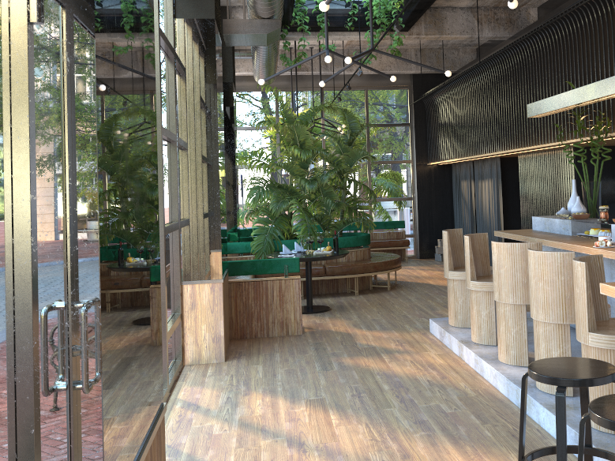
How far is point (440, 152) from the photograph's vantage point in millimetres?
13869

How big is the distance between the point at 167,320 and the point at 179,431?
1.48 metres

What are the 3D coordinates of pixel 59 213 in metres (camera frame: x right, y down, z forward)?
(-0.62, -0.05, 1.85)

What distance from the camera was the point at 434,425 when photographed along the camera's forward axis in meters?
4.76

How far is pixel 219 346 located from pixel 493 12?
23.6 feet

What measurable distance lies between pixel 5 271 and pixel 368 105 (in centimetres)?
1361

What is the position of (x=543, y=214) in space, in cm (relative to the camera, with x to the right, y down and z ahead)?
(347, -23, 1007)

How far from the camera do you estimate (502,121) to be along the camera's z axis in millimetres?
10126

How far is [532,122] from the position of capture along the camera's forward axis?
903cm

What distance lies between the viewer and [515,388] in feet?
16.5

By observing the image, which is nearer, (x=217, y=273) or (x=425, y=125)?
(x=217, y=273)

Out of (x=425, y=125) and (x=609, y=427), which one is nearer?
(x=609, y=427)

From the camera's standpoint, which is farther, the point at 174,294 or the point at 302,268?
the point at 302,268

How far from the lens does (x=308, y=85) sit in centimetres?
1487

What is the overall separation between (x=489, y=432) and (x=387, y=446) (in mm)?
684

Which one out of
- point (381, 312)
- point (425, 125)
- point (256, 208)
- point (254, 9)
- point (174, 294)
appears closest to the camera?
point (174, 294)

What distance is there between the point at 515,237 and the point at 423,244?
7962 mm

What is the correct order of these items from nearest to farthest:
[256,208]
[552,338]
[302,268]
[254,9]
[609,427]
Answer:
[609,427] < [552,338] < [254,9] < [302,268] < [256,208]

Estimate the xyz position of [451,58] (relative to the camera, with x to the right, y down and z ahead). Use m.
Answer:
(3.00, -3.61, 14.24)

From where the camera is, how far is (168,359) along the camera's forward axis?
20.8ft

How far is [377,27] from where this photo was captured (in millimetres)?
10450

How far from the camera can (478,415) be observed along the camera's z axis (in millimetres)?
4881

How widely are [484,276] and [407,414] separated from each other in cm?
199
